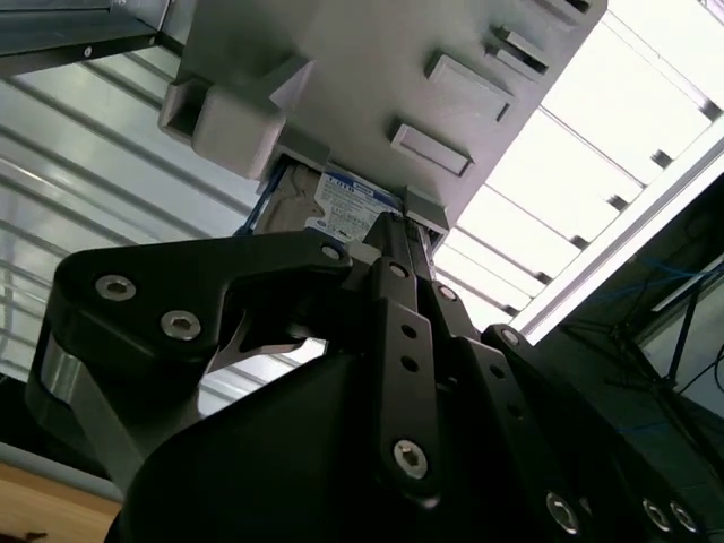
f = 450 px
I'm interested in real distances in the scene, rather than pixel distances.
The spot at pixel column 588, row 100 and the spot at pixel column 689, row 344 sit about 1259 millimeters from each other.
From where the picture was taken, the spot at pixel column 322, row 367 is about 85 millimeters away.
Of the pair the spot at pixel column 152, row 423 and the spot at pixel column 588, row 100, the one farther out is the spot at pixel column 588, row 100.
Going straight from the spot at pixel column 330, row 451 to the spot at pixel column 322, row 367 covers 19 millimeters.
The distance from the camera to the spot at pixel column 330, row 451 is 68 millimeters.
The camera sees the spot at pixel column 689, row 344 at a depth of 1238 millimeters.
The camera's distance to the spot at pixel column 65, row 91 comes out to 302 millimeters.
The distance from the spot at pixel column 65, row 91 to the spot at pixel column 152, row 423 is 322 millimeters.
